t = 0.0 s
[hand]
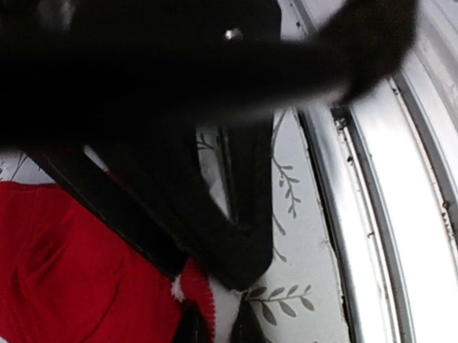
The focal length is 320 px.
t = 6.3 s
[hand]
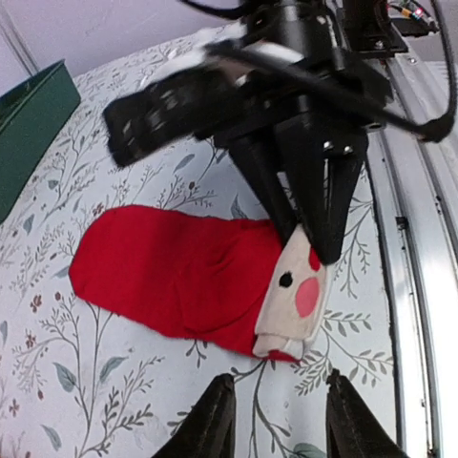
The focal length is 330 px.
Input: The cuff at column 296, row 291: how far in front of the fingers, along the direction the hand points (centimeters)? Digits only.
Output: 6.4
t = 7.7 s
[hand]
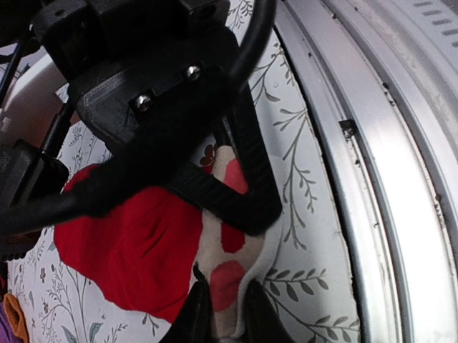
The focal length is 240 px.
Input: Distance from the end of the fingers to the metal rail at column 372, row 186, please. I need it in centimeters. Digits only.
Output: 7.7
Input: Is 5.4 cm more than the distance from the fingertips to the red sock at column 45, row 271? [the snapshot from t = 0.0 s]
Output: No.
